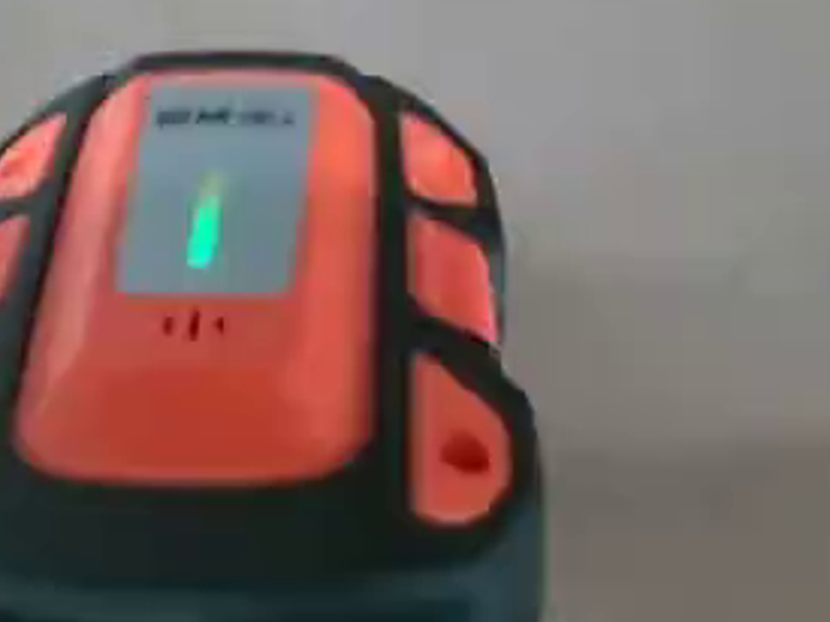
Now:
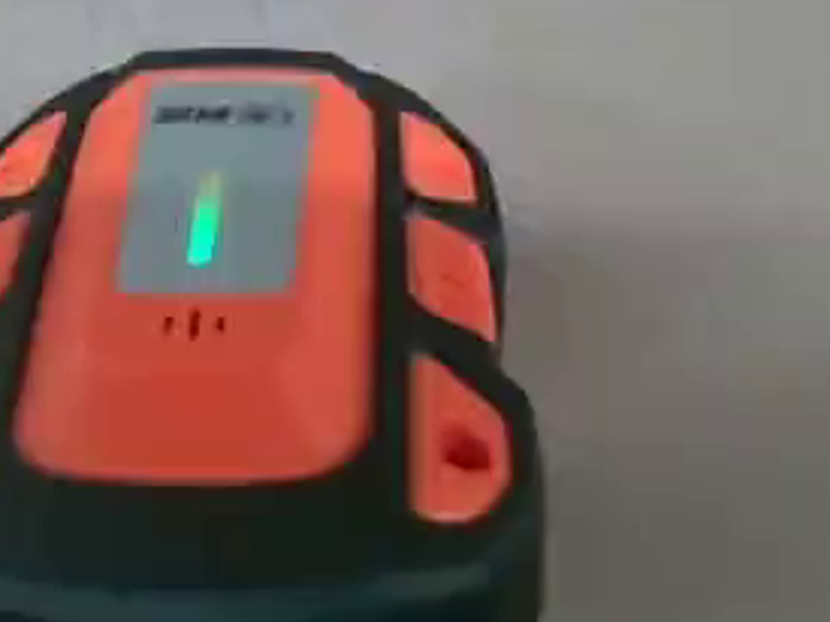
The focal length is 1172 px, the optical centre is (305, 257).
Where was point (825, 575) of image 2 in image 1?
[658, 563]
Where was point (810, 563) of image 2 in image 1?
[650, 556]
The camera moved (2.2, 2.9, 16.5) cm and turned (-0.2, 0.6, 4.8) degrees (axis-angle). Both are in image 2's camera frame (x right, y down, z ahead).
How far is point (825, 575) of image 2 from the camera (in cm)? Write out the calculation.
In image 1: (658, 563)
Lens distortion: small
Corrected for the turn = (658, 563) rotated by (0.2, -0.6, -4.8) degrees = (668, 528)
Parallax in x = 668 - 825 = -157 px
Pixels from centre = 668 - 305 = 363 px
Depth = (focal length * move right - pixels from centre * move ahead) / parallax = (1172 * 2.2 - 363 * 16.5) / (-157) = (2578.4 - 5989.5) / (-157) = -3411.1 / (-157) = 21.7 cm
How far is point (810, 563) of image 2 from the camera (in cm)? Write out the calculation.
In image 1: (650, 556)
Lens distortion: small
Corrected for the turn = (650, 556) rotated by (0.2, -0.6, -4.8) degrees = (660, 521)
Parallax in x = 660 - 810 = -150 px
Pixels from centre = 660 - 305 = 355 px
Depth = (focal length * move right - pixels from centre * move ahead) / parallax = (1172 * 2.2 - 355 * 16.5) / (-150) = (2578.4 - 5857.5) / (-150) = -3279.1 / (-150) = 21.9 cm
